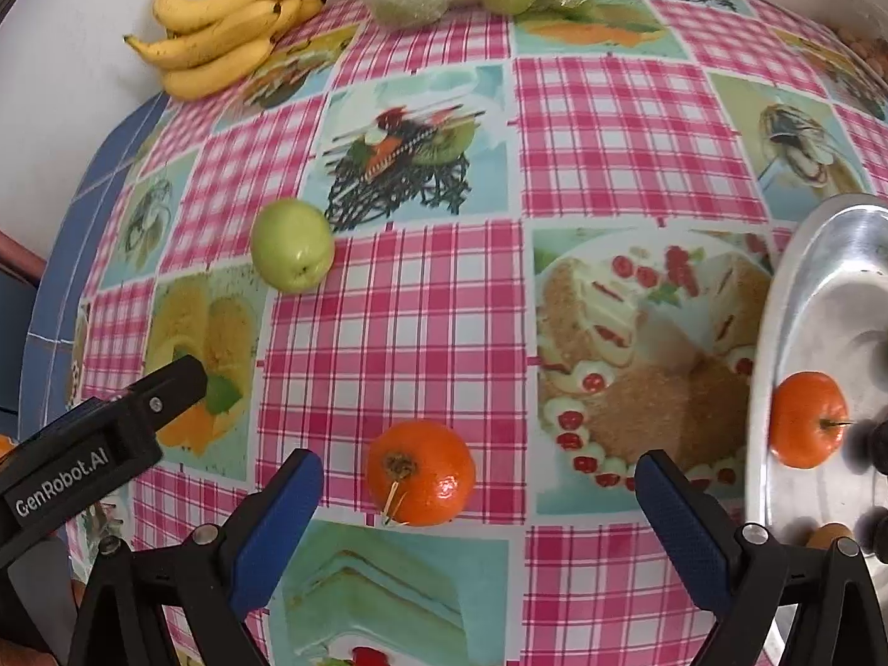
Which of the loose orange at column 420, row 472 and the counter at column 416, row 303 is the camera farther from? The counter
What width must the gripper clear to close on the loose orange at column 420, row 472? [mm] 36 millimeters
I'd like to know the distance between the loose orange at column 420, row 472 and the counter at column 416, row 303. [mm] 74 millimeters
